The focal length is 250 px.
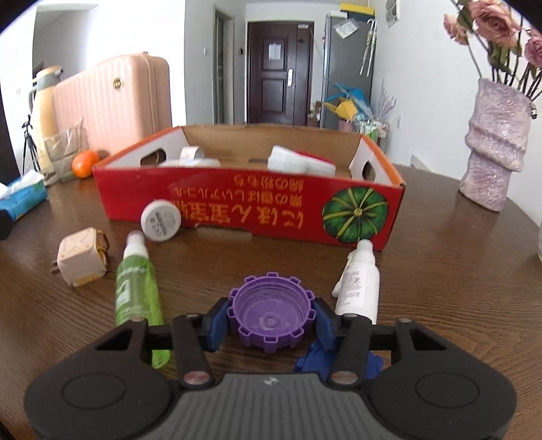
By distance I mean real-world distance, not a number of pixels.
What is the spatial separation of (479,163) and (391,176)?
1.003 feet

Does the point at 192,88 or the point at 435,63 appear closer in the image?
the point at 435,63

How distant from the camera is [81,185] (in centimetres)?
37.9

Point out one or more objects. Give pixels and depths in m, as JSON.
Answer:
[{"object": "red cardboard box", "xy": [237, 206], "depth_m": 0.230}, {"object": "purple toothed cap", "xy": [271, 313], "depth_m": 0.139}, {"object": "green spray bottle", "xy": [136, 281], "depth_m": 0.152}, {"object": "cream plug adapter", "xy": [81, 261], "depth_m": 0.173}, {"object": "white bottle", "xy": [359, 281], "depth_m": 0.164}, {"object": "white round jar", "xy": [161, 220], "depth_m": 0.226}]

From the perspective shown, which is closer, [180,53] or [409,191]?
[409,191]

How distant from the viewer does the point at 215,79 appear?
2.911 meters

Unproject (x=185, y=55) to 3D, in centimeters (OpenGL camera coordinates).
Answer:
(-92.5, 203.2, -201.0)

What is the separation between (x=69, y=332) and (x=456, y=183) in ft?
2.209

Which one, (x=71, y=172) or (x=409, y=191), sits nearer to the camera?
(x=409, y=191)

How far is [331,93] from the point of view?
2.385 m

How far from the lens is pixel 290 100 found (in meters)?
4.048

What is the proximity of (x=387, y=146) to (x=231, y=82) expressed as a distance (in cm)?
282.5

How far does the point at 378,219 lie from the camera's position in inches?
8.31

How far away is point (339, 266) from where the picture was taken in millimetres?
216

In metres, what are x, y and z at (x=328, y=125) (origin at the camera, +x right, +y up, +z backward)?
(0.658, 1.399, -2.669)

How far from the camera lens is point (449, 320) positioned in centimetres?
16.3

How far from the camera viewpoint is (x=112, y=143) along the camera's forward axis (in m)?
0.430

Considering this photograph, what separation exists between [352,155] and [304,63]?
4.423 m
